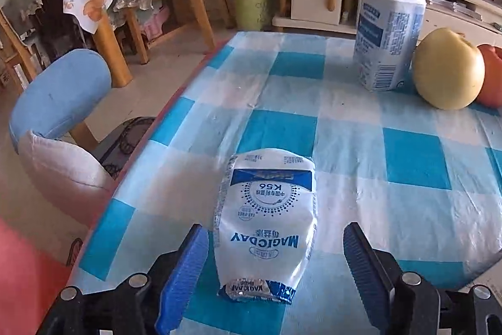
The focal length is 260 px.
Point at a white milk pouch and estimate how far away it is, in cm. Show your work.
Position in the image: (266, 225)
Edges: (214, 222), (315, 228)
Span in the image = √((315 − 214)² + (228 − 222)²) = 101 px
Actual span ≈ 5.3 cm
Depth = focal length × actual span ÷ span in the image = 260 × 5.3 ÷ 101 = 13.6 cm
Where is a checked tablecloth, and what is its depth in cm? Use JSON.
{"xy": [415, 158], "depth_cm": 18.3}
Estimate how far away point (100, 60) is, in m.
0.418
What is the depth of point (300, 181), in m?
0.147
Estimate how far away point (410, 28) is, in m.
0.180
